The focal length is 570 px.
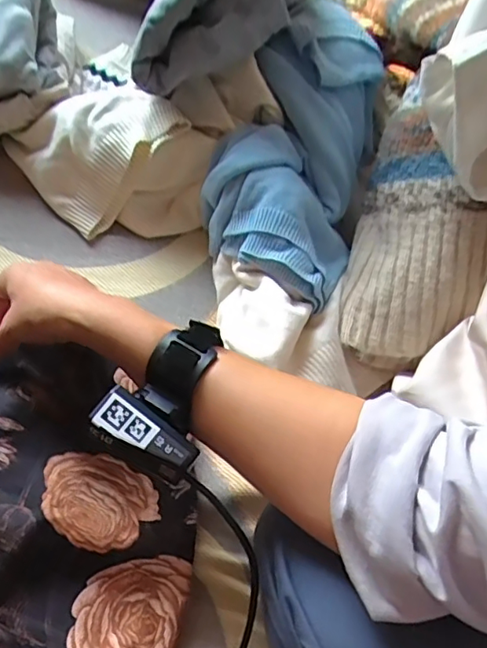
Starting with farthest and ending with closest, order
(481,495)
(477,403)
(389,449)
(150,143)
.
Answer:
(150,143)
(477,403)
(389,449)
(481,495)

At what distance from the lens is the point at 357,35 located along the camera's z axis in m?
0.533

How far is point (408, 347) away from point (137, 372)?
22.3cm

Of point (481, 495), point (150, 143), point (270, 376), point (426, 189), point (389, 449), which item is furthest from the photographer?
point (150, 143)

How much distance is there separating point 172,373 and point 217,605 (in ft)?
0.594

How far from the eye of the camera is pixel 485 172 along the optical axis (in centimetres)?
40.8

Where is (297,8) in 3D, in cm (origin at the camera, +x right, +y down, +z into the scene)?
(4.5, -27.1, 54.8)

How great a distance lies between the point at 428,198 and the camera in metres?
0.457

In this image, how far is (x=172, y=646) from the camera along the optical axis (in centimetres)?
36.4

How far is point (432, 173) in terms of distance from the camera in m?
0.456

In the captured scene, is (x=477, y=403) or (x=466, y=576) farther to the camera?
(x=477, y=403)

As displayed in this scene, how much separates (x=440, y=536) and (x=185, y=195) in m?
0.397

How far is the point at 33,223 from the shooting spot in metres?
0.551

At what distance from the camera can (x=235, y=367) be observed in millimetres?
360

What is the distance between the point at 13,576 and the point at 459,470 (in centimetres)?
30.3

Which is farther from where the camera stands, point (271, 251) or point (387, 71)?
point (387, 71)

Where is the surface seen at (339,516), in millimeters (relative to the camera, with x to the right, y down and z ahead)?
(53, 106, 309)

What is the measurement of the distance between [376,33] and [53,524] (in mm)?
496

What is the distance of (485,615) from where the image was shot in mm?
275

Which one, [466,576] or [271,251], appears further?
[271,251]

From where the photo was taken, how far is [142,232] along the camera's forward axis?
0.572 metres

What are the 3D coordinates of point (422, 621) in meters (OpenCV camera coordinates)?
(0.097, 0.161, 0.299)

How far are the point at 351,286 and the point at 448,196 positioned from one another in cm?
9.7
